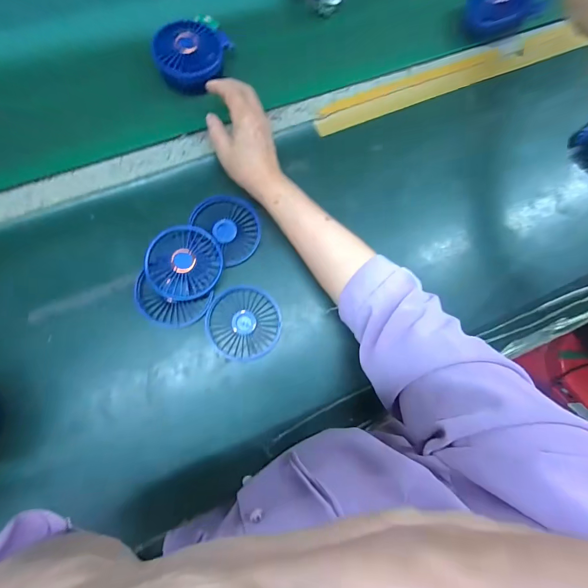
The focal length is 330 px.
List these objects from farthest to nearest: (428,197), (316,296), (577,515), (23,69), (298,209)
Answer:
(23,69)
(428,197)
(316,296)
(298,209)
(577,515)

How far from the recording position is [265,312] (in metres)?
0.41

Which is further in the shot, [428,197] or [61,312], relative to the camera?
[428,197]

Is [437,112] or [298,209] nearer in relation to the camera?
[298,209]

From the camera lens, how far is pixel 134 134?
0.91 meters

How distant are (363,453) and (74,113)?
1.00m

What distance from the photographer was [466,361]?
0.828 ft

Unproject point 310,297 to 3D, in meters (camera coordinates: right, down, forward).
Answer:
(0.021, 0.004, 0.420)

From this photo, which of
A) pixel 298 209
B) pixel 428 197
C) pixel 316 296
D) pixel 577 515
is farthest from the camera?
pixel 428 197

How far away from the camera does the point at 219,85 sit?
39.2cm

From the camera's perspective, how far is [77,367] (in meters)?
0.44

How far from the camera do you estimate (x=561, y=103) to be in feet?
1.56

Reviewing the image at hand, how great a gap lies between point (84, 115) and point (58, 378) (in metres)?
0.72

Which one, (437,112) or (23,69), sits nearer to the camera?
(437,112)

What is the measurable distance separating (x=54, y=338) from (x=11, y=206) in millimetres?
164

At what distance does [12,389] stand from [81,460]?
137 millimetres

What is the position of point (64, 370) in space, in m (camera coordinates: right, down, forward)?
(-0.298, 0.100, 0.432)

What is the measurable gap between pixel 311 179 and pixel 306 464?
13.63 inches

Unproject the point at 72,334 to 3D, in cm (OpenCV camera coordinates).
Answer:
(-28.7, 5.2, 43.1)

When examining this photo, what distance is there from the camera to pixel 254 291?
0.41m

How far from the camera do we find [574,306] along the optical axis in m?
0.45

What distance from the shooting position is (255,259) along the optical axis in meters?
0.41

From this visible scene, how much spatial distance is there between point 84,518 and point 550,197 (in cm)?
78.5
